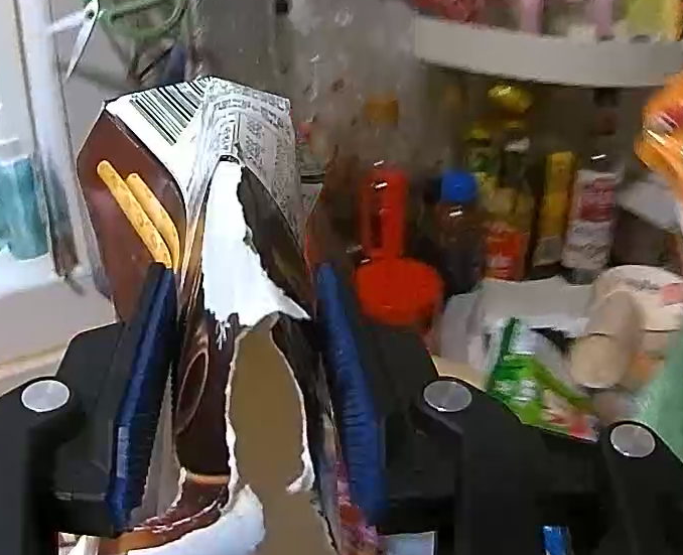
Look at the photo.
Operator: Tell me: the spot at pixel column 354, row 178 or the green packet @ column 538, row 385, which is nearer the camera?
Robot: green packet @ column 538, row 385
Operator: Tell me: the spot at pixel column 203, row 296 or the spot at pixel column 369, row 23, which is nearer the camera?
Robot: spot at pixel column 203, row 296
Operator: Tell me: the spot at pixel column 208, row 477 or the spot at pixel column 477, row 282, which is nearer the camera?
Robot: spot at pixel column 208, row 477
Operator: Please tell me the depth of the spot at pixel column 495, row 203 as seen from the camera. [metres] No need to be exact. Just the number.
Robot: 0.65
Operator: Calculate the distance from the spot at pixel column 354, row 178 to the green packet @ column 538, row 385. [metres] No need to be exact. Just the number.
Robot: 0.25
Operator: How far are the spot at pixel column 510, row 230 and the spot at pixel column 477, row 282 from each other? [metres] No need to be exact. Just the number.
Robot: 0.07
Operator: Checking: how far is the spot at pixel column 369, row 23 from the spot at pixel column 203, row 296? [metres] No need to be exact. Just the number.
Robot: 0.54
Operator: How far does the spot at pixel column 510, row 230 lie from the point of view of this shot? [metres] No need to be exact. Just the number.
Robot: 0.66
